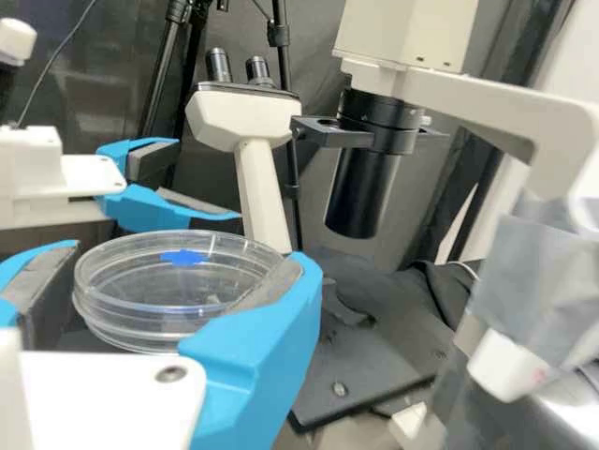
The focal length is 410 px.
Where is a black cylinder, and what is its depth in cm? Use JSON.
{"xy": [365, 175], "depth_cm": 28.6}
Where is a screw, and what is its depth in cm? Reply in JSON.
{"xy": [180, 372], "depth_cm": 6.7}
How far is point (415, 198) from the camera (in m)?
1.06
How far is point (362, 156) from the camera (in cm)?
28.2
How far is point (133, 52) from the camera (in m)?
0.76
